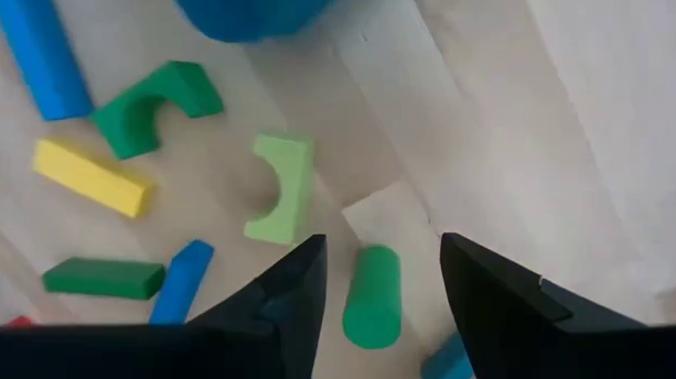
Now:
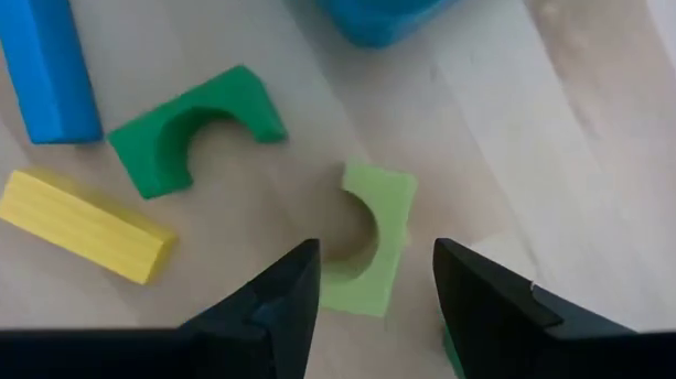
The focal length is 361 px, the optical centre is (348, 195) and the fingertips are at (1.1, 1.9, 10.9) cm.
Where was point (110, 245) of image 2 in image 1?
[108, 190]
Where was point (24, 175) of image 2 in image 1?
[47, 142]
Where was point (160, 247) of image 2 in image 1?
[141, 192]
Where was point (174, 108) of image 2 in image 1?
[131, 96]
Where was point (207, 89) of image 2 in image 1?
[151, 81]
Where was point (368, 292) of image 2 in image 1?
[276, 226]
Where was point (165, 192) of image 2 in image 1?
[137, 153]
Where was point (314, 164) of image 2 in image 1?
[246, 130]
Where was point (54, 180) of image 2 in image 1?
[67, 144]
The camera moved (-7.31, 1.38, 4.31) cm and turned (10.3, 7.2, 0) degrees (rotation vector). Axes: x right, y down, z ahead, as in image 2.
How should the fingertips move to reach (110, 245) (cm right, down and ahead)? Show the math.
In image 1: (108, 190)
Lens distortion: small
Corrected for the turn = (108, 190) rotated by (-10.3, -7.2, 0) degrees = (32, 258)
Parallax in x = 32 - 110 = -78 px
Pixels from centre = 32 - 348 = -316 px
Depth = (focal length * move right - pixels from centre * move ahead) / parallax = (361 * (-7.31) - (-316) * 4.31) / (-78) = (-2638.91 - (-1361.96)) / (-78) = -1276.95 / (-78) = 16.4 cm
Right of the camera = (x - centre x) * depth / focal length = (110 - 348) * 16.4 / 361 = -10.8 cm
Down from the camera = (y - centre y) * depth / focal length = (245 - 195) * 16.4 / 361 = 2.3 cm
Offset = (right, down, depth) - fingertips = (-10.8, 2.3, 16.4) - (1.1, 1.9, 10.9) = (-11.9, 0.4, 5.5) cm
Would closing now pinch that exact spot? no
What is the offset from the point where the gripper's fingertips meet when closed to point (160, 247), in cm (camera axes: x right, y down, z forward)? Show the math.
In image 1: (141, 192)
Lens distortion: small
Corrected for the turn = (141, 192) rotated by (-10.3, -7.2, 0) degrees = (72, 260)
Parallax in x = 72 - 160 = -88 px
Pixels from centre = 72 - 348 = -276 px
Depth = (focal length * move right - pixels from centre * move ahead) / parallax = (361 * (-7.31) - (-276) * 4.31) / (-88) = (-2638.91 - (-1189.56)) / (-88) = -1449.35 / (-88) = 16.5 cm
Right of the camera = (x - centre x) * depth / focal length = (160 - 348) * 16.5 / 361 = -8.6 cm
Down from the camera = (y - centre y) * depth / focal length = (247 - 195) * 16.5 / 361 = 2.4 cm
Offset = (right, down, depth) - fingertips = (-8.6, 2.4, 16.5) - (1.1, 1.9, 10.9) = (-9.7, 0.5, 5.6) cm
Would closing now pinch that exact spot? no
